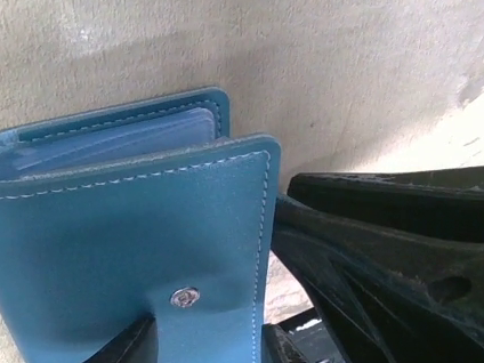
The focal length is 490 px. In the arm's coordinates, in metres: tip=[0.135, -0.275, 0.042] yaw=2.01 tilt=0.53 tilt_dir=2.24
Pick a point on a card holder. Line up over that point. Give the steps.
Card holder: pixel (110, 201)
Where the gripper would land: (198, 319)
Offset right in the picture: about -0.020 m
Offset up in the picture: about 0.050 m
Picture right, in the arm's axes = (cos(yaw), sin(yaw)) = (cos(2.01), sin(2.01)) = (-0.425, 0.905)
Picture up, in the arm's axes = (-sin(yaw), cos(yaw)) = (-0.905, -0.425)
Move = offset right * picture right + offset up * picture up = -0.020 * (-0.425, 0.905) + 0.050 * (-0.905, -0.425) = (-0.037, -0.039) m
Goal = tip + move = (0.135, -0.275) + (-0.037, -0.039) = (0.098, -0.314) m
Length of the move = sqrt((-0.037)^2 + (-0.039)^2) = 0.054 m
Lined up already (within 0.02 m)? 0.054 >= 0.02, so no
